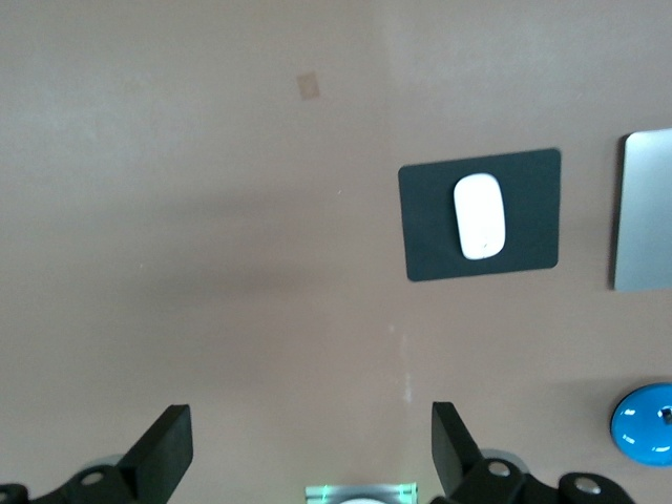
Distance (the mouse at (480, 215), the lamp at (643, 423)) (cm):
42.8
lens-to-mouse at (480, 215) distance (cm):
53.5
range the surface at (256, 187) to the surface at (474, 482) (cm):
49.4
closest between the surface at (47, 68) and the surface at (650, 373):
surface at (47, 68)
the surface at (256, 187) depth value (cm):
54.8
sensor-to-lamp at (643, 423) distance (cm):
62.0
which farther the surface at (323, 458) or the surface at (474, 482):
surface at (323, 458)
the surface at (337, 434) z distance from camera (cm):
66.9
